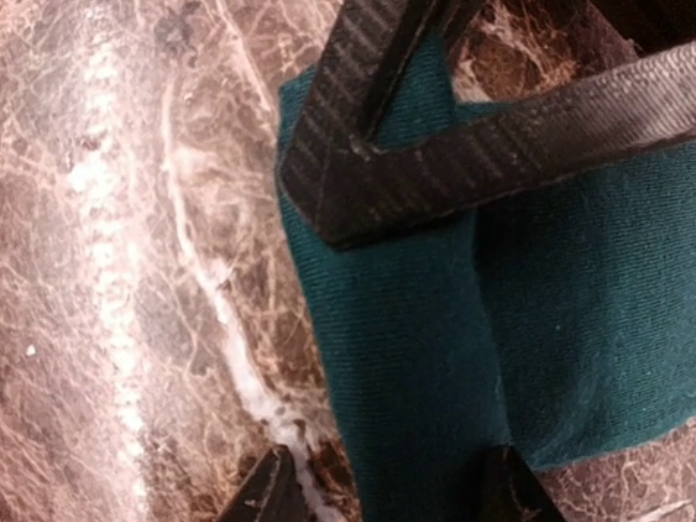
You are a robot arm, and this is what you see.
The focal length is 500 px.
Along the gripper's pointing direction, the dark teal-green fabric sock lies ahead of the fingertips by 3 cm.
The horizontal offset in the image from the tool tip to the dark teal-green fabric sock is 4 cm to the right.
